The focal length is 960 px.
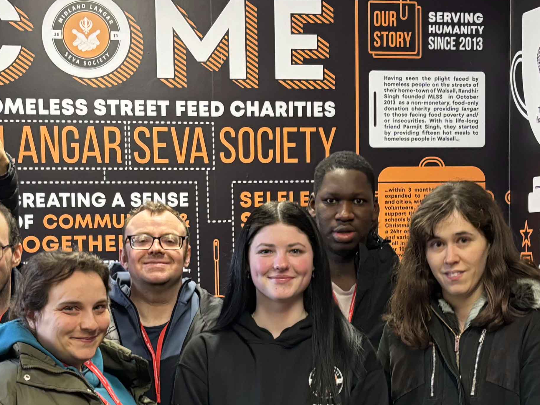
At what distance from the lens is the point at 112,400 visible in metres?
2.13

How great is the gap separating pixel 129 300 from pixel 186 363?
43 centimetres

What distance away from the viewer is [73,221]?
15.9 feet

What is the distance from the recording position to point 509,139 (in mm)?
5348

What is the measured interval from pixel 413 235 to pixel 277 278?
358mm

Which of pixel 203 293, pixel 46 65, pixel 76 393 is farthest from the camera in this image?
pixel 46 65

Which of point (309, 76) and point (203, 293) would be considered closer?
point (203, 293)

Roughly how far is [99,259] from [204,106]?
3024 millimetres

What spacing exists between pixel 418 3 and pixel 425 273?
323 cm

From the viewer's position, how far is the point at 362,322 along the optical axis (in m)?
2.81

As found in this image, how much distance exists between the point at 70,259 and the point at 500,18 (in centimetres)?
390

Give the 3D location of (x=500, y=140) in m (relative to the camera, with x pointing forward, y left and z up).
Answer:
(5.34, -1.29, 0.35)

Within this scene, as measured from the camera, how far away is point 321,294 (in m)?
2.28

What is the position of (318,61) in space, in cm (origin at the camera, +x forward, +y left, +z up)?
(514, -26, 76)

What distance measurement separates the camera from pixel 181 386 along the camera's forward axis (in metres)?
2.22

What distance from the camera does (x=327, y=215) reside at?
10.1 feet

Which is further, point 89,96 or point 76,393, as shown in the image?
point 89,96

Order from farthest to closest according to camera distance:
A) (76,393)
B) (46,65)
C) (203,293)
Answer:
(46,65) → (203,293) → (76,393)

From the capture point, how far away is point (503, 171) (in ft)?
17.6

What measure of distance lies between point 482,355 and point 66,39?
3.25 metres

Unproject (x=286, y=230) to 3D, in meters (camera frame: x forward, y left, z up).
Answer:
(2.21, -0.04, -0.06)

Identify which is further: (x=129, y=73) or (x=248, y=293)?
(x=129, y=73)

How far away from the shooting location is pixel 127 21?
4.88m
